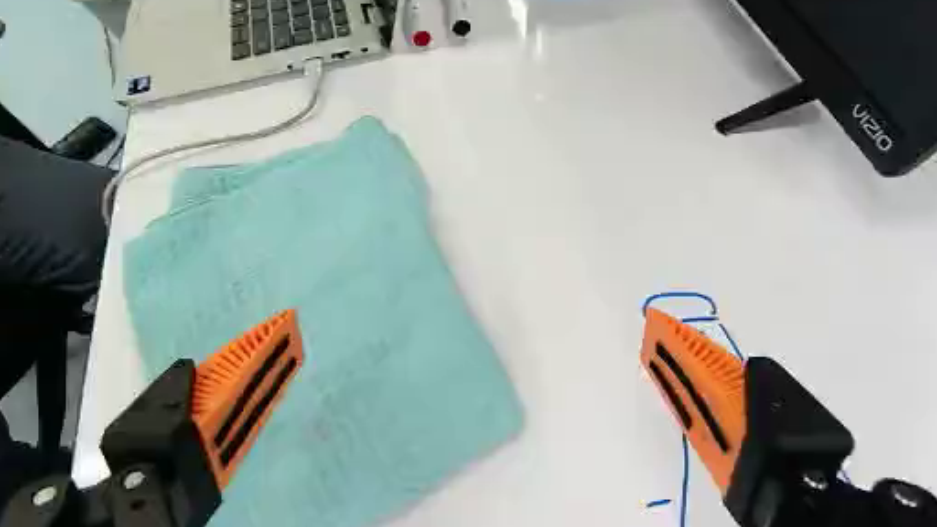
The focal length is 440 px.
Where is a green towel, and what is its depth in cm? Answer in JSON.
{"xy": [401, 397], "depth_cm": 23.0}
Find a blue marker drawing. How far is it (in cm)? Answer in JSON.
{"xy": [687, 297], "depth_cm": 26.7}
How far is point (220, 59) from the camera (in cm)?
37.2
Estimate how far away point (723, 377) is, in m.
0.133
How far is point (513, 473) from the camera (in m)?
0.225
